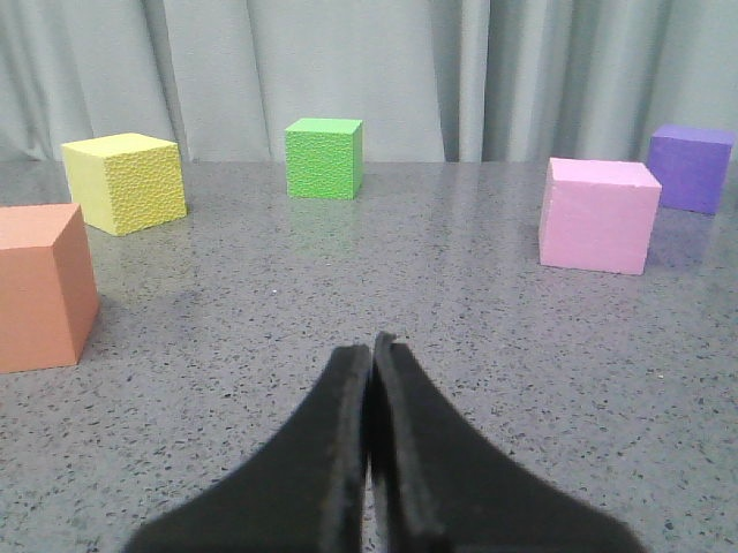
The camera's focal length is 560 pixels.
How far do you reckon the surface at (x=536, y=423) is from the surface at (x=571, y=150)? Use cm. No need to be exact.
51cm

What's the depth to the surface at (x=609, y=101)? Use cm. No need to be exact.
63cm

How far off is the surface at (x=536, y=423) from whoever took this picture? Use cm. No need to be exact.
23cm

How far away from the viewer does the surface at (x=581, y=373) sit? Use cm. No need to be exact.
26cm

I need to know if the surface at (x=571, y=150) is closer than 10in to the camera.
No

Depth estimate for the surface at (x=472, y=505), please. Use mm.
62mm

